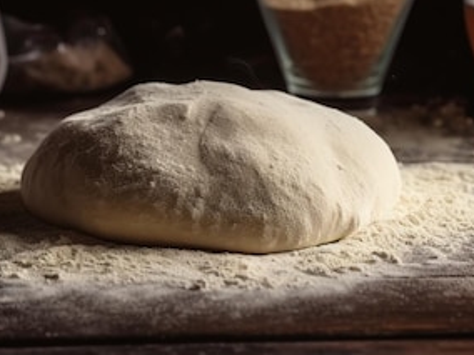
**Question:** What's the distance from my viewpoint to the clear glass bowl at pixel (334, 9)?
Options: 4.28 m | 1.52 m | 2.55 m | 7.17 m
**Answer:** 1.52 m

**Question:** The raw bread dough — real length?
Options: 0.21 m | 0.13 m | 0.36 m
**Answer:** 0.21 m

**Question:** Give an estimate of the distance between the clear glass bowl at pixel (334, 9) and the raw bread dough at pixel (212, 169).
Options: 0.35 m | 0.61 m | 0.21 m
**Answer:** 0.35 m

